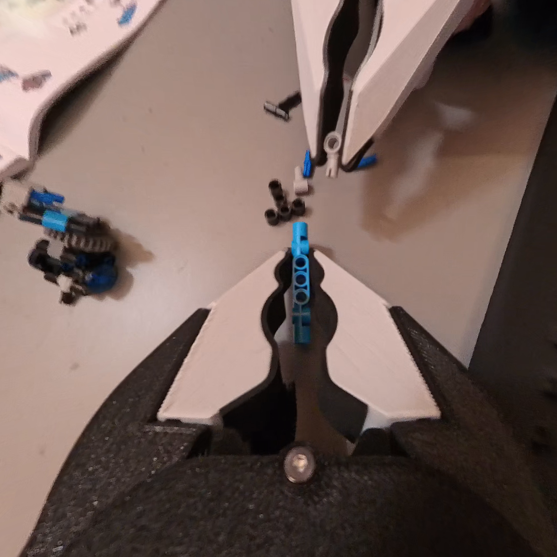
From the look of it, pixel (358,251) is 0.16 m from the camera.
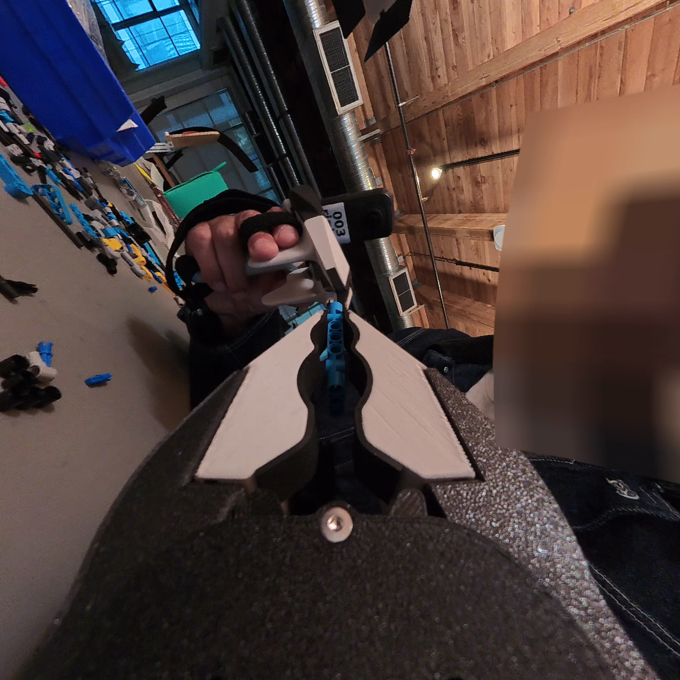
From the look of it, pixel (594,627) is 0.04 m from the camera.
